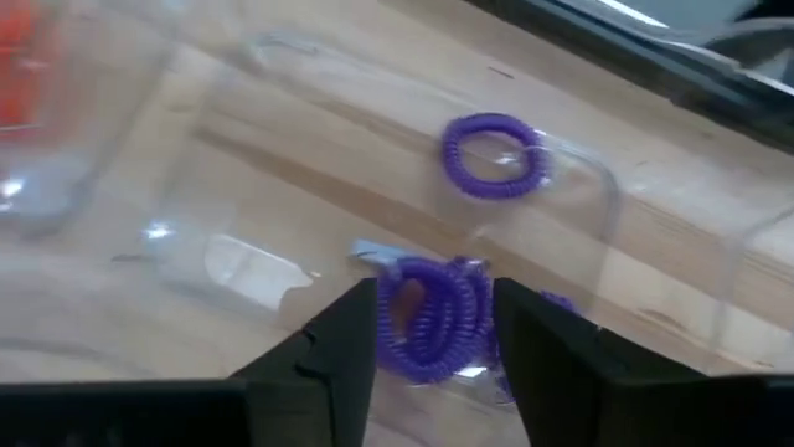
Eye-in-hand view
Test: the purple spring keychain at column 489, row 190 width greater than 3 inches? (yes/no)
No
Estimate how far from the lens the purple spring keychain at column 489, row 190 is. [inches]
8.6
